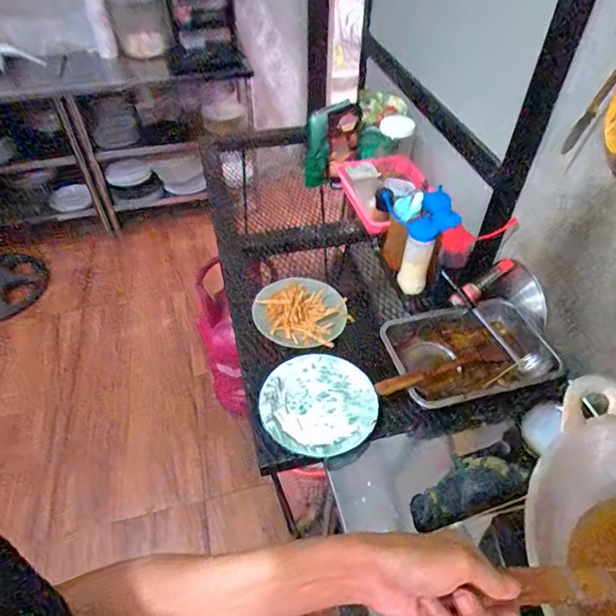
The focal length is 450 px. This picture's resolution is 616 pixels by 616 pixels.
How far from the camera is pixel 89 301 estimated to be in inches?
86.17

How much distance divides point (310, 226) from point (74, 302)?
140.4 cm

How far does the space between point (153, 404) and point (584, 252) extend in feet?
5.039

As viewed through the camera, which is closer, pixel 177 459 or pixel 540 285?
pixel 540 285

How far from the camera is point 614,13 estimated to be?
0.682 m

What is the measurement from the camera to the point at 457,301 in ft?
3.382

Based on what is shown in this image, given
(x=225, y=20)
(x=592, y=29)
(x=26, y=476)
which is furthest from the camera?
(x=225, y=20)

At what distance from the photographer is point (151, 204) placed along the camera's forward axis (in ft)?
7.910

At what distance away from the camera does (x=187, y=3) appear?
1774 mm

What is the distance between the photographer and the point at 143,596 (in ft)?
1.115

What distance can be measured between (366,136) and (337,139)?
0.344 feet

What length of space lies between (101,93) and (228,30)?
628 millimetres

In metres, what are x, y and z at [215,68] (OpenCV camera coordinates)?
(-0.455, -1.172, 2.210)

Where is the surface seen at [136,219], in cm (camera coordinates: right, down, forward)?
(-91.9, -47.1, 241.0)

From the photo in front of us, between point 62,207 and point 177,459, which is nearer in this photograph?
point 177,459

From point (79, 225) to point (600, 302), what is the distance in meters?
2.202

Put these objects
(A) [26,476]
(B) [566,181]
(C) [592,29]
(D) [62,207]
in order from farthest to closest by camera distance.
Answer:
(D) [62,207], (A) [26,476], (B) [566,181], (C) [592,29]

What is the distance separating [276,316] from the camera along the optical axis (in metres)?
1.003

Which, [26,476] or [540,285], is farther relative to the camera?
[26,476]

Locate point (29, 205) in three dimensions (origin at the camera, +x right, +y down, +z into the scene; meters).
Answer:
(-1.297, -0.476, 2.101)

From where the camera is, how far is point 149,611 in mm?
338

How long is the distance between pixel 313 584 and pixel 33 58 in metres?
2.118

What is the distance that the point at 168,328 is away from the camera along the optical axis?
182.5 cm
